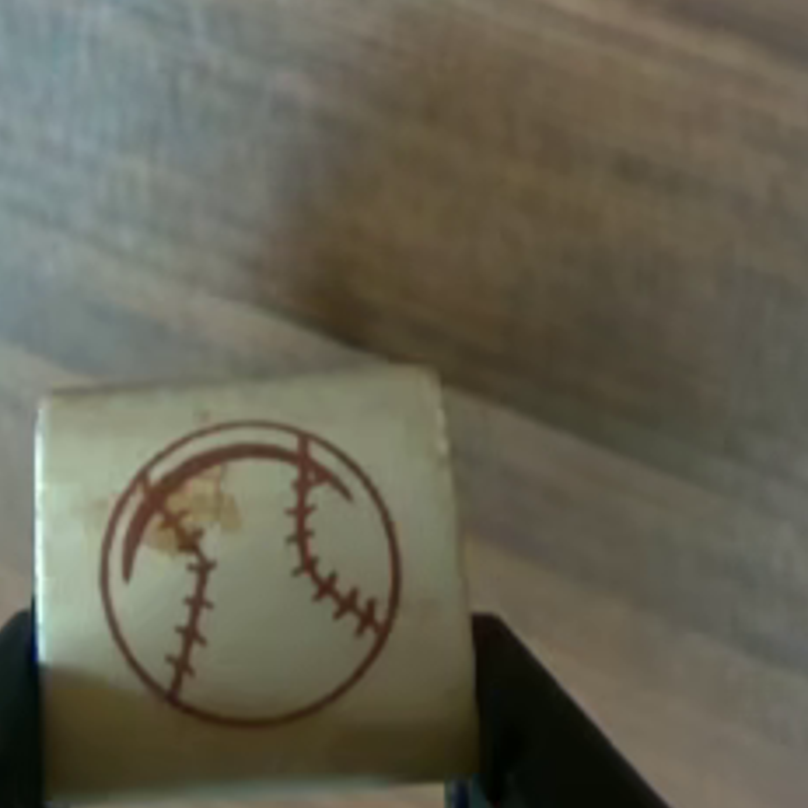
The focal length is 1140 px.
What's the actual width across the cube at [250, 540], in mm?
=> I'd estimate 31 mm.
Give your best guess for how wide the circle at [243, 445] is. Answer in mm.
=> 22 mm
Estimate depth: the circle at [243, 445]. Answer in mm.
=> That's 85 mm.
